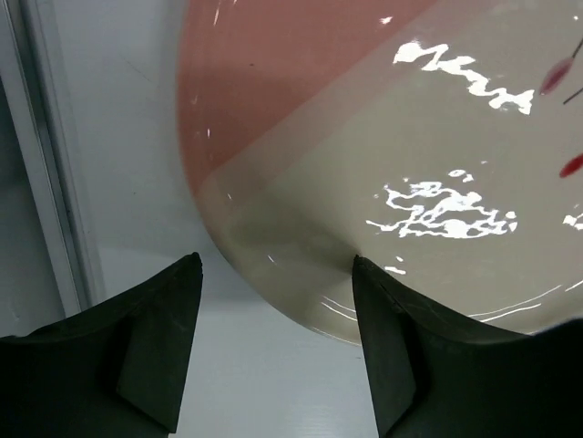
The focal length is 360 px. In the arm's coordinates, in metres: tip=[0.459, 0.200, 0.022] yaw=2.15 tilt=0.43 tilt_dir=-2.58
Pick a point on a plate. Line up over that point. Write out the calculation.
Plate: pixel (402, 134)
Where the gripper would land: (278, 263)
Gap right in the picture ≈ 0.044 m
Gap up in the picture ≈ 0.053 m
Picture right, in the arm's axes = (cos(yaw), sin(yaw)) = (cos(2.15), sin(2.15)) = (-0.547, 0.837)
Picture up, in the arm's axes = (-sin(yaw), cos(yaw)) = (-0.837, -0.547)
Move = gap right · picture right + gap up · picture up = 0.044 · (-0.547, 0.837) + 0.053 · (-0.837, -0.547) = (-0.068, 0.008) m
New position = tip + move = (0.459, 0.200) + (-0.068, 0.008) = (0.391, 0.208) m
Length of the move = √((-0.068)² + 0.008²) = 0.068 m
Lined up already (within 0.02 m)? 0.068 ≥ 0.02, so no
